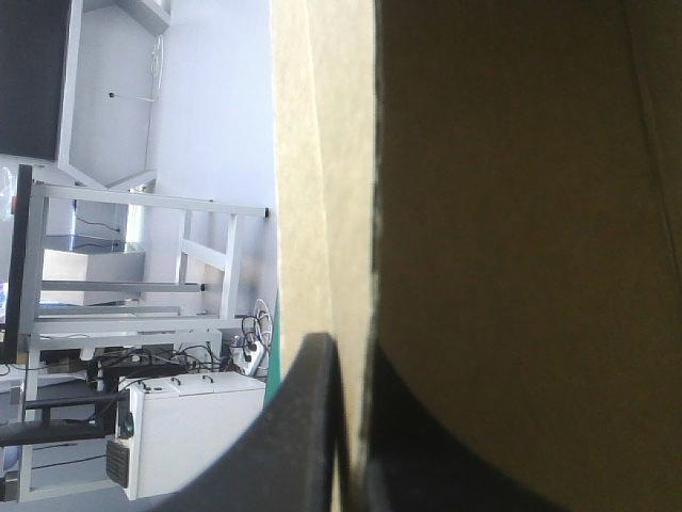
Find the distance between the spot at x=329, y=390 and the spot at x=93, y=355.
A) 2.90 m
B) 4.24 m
A)
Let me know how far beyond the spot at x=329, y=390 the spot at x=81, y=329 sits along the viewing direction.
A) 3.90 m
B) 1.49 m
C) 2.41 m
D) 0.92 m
C)
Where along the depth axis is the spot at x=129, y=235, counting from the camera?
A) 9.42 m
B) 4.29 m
B)
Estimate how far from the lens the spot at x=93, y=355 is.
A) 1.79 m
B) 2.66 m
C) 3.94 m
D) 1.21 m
B)
